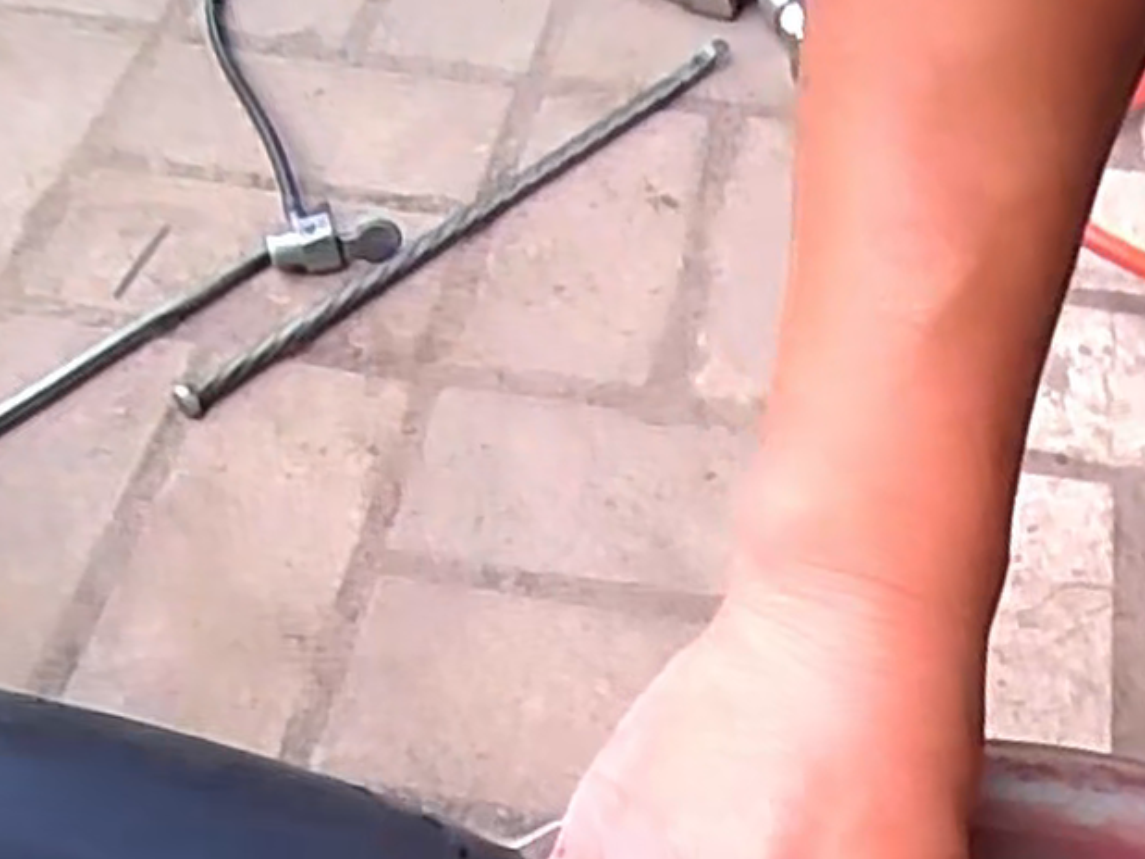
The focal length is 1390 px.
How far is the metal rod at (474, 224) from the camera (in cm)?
65.7
